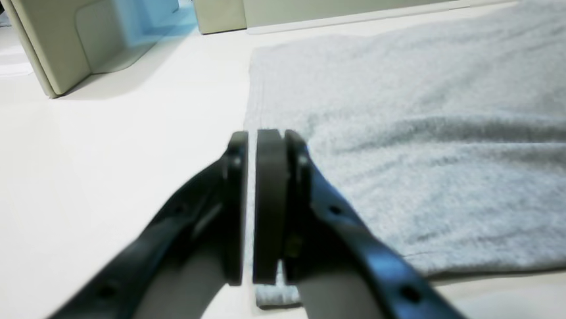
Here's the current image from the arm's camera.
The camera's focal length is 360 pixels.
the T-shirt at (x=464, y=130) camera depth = 29.6 centimetres
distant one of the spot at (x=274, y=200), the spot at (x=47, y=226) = the spot at (x=47, y=226)
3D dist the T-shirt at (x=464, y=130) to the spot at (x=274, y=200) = 25.3 centimetres
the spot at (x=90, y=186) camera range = 30.5 centimetres
